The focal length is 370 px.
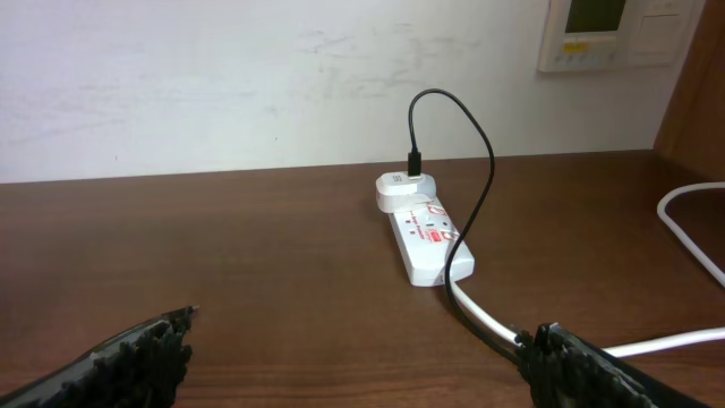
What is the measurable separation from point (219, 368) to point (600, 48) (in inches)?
25.71

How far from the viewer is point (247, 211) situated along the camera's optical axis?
0.501 m

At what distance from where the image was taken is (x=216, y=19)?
51.0 centimetres

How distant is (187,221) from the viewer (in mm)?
485

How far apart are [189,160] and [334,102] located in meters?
0.260

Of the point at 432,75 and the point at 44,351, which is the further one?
the point at 432,75

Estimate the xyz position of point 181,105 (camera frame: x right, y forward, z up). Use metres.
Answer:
(-0.274, 0.564, 0.150)

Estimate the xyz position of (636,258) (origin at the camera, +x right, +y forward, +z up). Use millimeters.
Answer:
(296, 390, -59)

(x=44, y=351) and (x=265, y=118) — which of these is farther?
(x=265, y=118)

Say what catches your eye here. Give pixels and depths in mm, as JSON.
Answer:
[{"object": "white power strip", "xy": [425, 245], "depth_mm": 375}, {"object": "bench", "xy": [227, 237], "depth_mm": 449}]

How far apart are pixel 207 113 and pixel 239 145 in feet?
0.221

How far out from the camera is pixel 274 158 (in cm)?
61.6

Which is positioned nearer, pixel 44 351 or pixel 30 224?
pixel 44 351

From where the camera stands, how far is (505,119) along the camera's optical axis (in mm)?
610

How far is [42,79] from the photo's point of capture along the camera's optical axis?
0.532 meters

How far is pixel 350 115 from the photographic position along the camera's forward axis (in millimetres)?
589

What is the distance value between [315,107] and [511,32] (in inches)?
12.37

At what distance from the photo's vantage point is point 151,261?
1.350 feet
